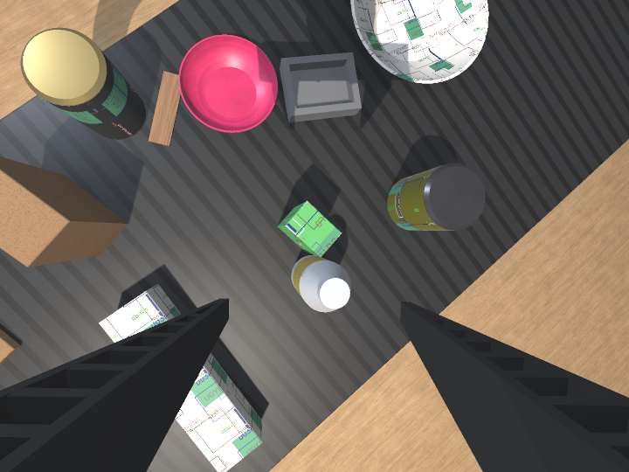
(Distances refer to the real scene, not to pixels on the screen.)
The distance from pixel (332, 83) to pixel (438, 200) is 8.3 inches.
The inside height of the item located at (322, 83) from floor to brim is 0.8 inches.
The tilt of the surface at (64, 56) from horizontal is 0 deg.
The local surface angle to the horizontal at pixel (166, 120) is 0 deg.
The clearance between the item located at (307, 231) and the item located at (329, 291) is 0.3 inches.
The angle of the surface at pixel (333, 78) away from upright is 90 deg.
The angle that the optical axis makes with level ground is 80 deg.
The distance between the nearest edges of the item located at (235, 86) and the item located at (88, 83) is 1.8 inches.
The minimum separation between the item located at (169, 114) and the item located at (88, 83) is 0.3 inches.
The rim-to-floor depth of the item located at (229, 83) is 1.0 inches.
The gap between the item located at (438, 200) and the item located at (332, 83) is 4.2 inches.
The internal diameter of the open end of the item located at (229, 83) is 4.3 inches.
